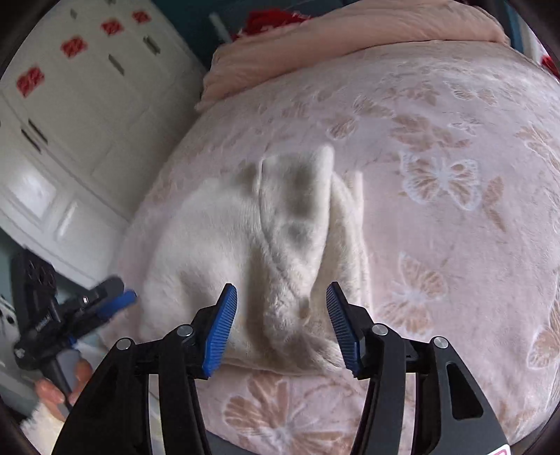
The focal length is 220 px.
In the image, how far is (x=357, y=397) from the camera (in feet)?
0.474

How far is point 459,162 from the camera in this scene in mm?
204

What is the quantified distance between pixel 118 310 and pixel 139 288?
0.590ft

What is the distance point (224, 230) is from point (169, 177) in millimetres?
483

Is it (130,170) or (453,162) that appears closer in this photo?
(453,162)

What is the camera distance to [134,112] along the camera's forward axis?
1.015 meters

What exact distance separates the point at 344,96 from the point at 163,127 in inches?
54.70

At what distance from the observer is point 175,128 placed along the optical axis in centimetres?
135.8

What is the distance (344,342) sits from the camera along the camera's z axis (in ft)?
0.269

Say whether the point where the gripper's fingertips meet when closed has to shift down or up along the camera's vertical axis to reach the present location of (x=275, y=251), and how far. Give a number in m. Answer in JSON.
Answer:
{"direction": "up", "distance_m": 0.024}

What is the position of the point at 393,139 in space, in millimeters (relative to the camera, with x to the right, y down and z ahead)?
(170, -147, 276)

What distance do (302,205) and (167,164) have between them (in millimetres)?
674

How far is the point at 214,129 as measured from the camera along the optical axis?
627 mm

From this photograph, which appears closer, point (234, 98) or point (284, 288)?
point (284, 288)

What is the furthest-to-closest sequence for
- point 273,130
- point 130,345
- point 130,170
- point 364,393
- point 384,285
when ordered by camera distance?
point 130,170 → point 273,130 → point 384,285 → point 364,393 → point 130,345

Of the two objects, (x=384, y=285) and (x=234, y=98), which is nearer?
(x=384, y=285)

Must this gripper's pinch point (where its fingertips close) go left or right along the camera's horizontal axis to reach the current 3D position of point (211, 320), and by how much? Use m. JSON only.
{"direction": "left", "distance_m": 0.031}

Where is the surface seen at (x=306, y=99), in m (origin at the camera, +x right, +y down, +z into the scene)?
(0.062, -0.347, 0.471)

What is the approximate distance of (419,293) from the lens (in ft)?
0.537

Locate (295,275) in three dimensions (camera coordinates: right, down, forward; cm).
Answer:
(1.0, 3.0, 16.1)

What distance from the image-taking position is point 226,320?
0.322 feet

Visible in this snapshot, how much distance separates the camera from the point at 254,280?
0.180 m

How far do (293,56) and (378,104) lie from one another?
0.574 metres

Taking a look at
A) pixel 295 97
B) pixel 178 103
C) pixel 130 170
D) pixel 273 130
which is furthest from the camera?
pixel 178 103

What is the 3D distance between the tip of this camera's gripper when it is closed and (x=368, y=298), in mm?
91

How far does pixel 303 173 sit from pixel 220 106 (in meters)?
0.819

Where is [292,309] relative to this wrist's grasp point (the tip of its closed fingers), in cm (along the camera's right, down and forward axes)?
(0.6, 1.8, 2.4)
